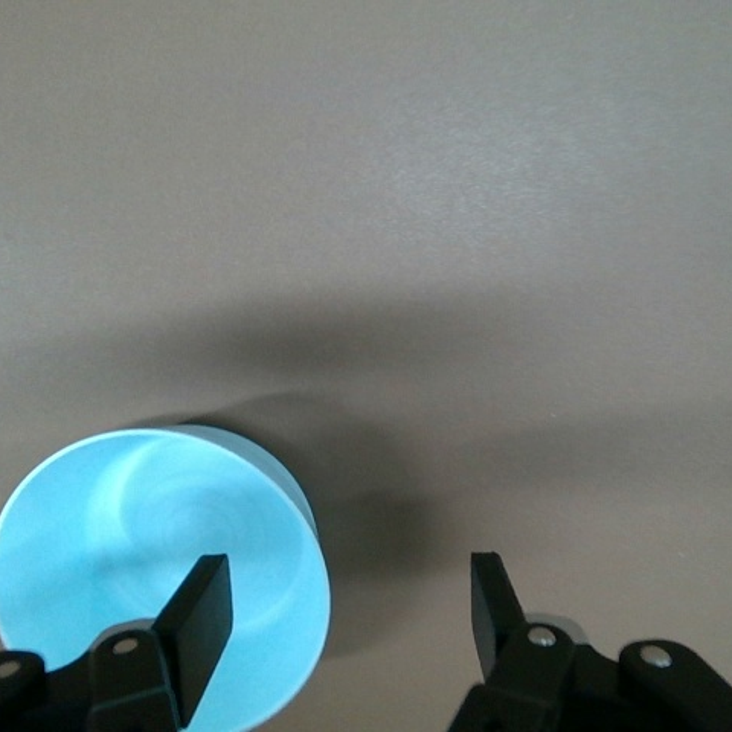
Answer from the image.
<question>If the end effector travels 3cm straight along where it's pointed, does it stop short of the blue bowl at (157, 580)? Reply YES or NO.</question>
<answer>YES</answer>
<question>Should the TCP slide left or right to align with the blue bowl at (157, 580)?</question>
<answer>left</answer>
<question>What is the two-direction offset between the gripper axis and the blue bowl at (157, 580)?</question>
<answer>8.6cm to the left / 3.9cm down</answer>
